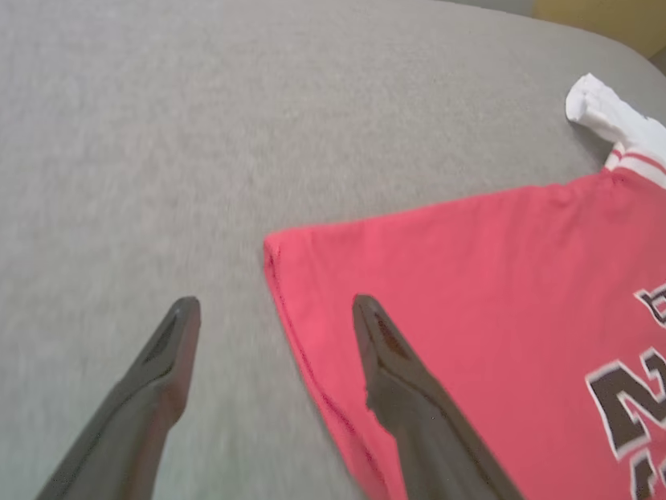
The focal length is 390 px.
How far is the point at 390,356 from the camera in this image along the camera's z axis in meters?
0.09

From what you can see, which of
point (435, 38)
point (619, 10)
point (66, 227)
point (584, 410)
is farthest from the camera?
point (619, 10)

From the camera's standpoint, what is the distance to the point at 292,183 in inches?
8.15

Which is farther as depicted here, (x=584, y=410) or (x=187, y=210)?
(x=584, y=410)

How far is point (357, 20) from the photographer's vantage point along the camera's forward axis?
0.31 metres

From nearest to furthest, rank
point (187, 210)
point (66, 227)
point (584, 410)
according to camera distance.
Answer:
point (66, 227) → point (187, 210) → point (584, 410)

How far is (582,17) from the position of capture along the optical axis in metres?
0.72

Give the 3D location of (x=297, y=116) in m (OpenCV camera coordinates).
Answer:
(-0.021, -0.077, 0.233)

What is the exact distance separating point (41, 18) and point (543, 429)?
0.34m

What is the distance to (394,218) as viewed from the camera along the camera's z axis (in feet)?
0.73

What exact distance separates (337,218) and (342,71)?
12.1cm

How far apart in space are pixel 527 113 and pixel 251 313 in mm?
298

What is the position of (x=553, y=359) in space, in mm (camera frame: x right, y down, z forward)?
(118, 59, 224)

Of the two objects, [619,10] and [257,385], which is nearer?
[257,385]

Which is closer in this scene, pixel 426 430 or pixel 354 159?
pixel 426 430

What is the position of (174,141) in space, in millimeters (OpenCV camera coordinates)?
(-78, -54, 189)

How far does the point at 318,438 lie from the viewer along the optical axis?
157 millimetres

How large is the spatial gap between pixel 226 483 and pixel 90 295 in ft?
0.29

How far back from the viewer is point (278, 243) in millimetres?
185

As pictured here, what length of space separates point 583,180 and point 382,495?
0.27 meters

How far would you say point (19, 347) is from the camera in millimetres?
122

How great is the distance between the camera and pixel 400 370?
0.08 meters
